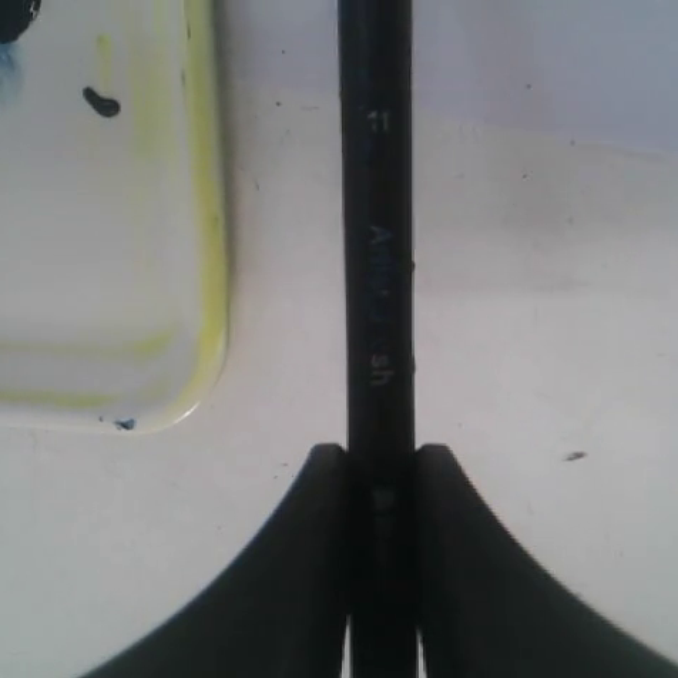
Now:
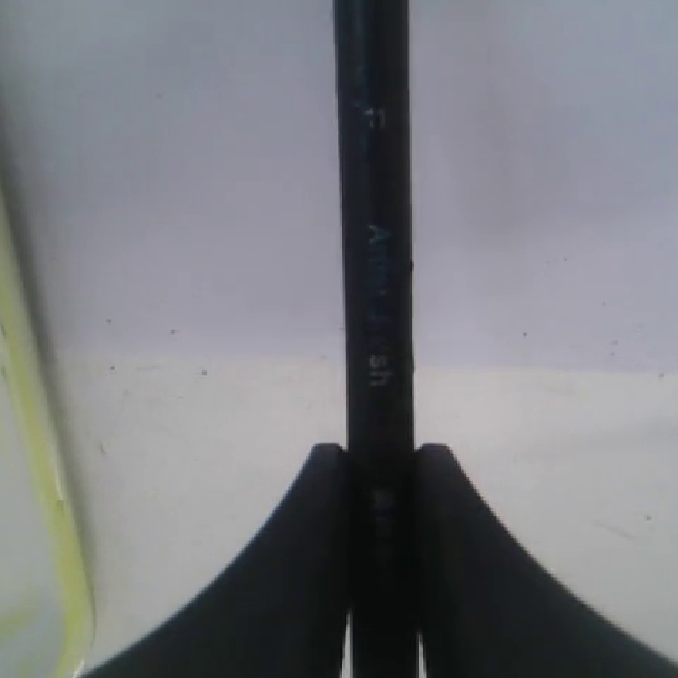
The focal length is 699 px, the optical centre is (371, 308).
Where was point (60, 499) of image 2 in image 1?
[212, 228]
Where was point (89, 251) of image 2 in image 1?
out of view
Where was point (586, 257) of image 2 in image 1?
out of view
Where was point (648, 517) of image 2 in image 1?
out of view
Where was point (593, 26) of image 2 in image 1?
out of view
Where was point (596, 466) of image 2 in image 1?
out of view
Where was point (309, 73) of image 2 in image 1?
out of view
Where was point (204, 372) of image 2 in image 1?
hidden
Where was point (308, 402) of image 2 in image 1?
[460, 170]
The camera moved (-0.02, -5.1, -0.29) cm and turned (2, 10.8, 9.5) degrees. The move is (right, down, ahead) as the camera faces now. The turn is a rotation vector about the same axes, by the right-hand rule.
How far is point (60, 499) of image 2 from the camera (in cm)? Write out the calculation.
In image 1: (212, 228)
Lens distortion: small
With the camera's turn undone = (212, 228) rotated by (-2, -10.8, -9.5) degrees = (57, 289)
Shift in y = 289 - 499 = -210 px
Pixels from centre = 289 - 308 = -19 px
Depth = (focal length × move down - pixels from centre × move ahead) / shift = (699 × (-5.1) - (-19) × (-0.29)) / (-210) = (-3564.9 - 5.51) / (-210) = -3570.41 / (-210) = 17.0 cm
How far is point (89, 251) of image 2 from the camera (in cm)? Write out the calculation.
In image 1: out of view, so can't triangulate
Estimated depth ≈ 16.3 cm
